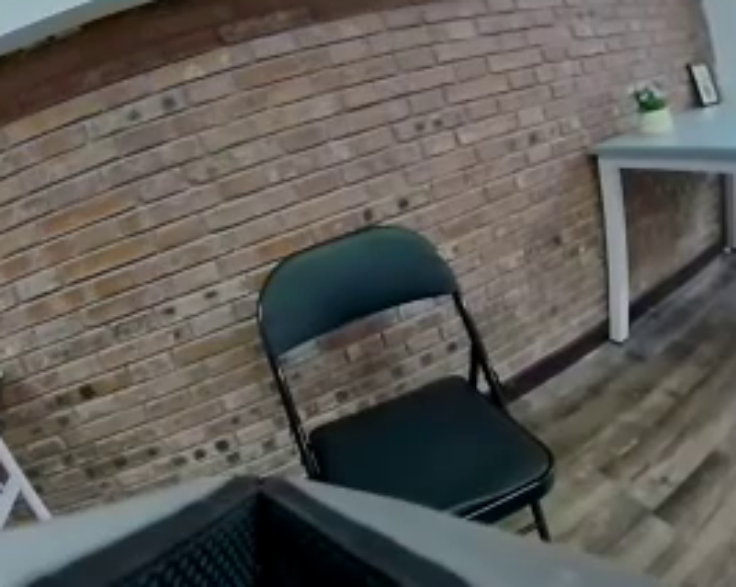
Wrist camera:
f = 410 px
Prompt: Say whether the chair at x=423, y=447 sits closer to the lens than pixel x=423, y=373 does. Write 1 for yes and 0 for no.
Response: 1

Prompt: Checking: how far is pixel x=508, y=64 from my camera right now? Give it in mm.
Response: 1186 mm.

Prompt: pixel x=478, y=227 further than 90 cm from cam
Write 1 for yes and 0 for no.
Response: 1

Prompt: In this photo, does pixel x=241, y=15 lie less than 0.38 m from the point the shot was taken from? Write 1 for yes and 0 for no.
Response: 0

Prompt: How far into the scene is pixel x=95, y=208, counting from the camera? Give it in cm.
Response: 79.7 cm.

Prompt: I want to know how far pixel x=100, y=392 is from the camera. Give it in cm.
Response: 89.6 cm.

